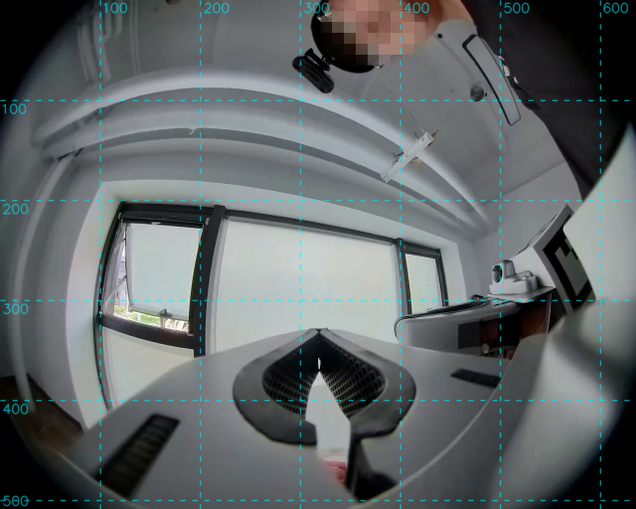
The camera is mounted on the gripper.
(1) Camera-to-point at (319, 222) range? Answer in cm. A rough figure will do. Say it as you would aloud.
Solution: one hundred seventeen centimetres
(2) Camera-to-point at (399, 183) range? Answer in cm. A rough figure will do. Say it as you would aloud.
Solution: one hundred one centimetres
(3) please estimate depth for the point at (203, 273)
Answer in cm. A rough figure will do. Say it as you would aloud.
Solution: seventy-seven centimetres
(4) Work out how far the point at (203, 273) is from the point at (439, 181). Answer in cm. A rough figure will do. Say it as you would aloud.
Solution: one hundred ninety-one centimetres
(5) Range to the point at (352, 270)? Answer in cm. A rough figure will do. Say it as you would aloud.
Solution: one hundred twenty-five centimetres
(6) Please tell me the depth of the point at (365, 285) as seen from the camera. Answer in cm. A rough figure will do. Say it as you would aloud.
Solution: one hundred twenty-six centimetres
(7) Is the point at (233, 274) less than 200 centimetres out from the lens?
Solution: yes
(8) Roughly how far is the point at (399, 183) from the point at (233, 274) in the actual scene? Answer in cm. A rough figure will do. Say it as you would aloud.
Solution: one hundred thirty-eight centimetres
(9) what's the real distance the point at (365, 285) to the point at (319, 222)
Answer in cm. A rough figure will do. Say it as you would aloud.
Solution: sixty-seven centimetres
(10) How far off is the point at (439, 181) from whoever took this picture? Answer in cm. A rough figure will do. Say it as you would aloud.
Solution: one hundred centimetres
